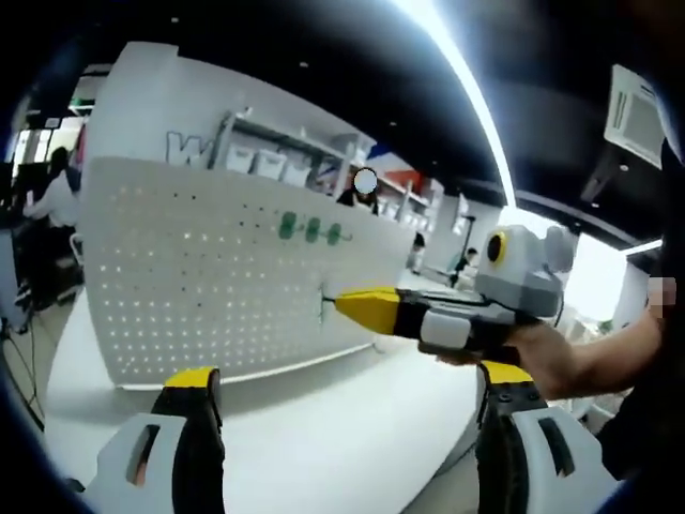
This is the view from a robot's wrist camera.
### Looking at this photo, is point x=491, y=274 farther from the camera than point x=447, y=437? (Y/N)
N

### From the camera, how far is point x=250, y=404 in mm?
331 millimetres

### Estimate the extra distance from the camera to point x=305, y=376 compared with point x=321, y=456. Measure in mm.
195 millimetres

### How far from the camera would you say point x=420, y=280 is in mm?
1894 millimetres

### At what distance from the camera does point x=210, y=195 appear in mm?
251 millimetres

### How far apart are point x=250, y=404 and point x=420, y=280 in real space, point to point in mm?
1765 millimetres

